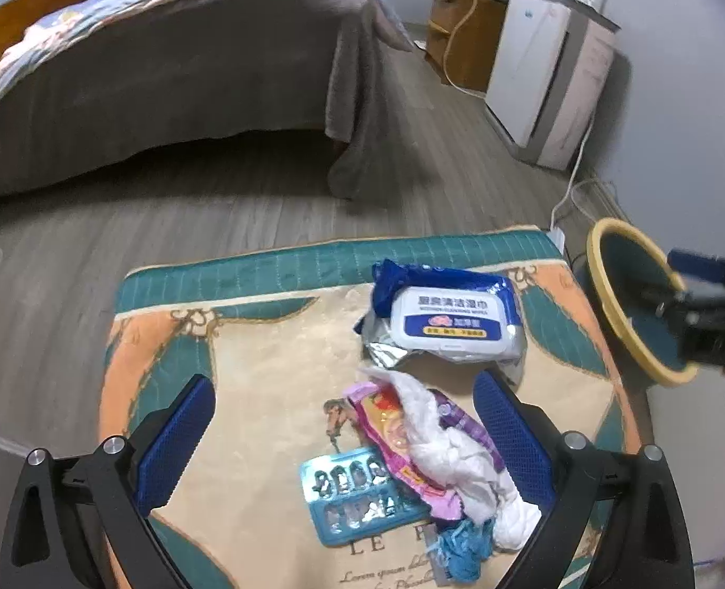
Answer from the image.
Depth reading at the spot at (274,186)?
about 727 millimeters

Locate the pink wrapper with one point.
(387,437)

Can you see the blue blister pack?
yes

Estimate the distance between the camera and the white tissue located at (450,442).
about 185 millimeters

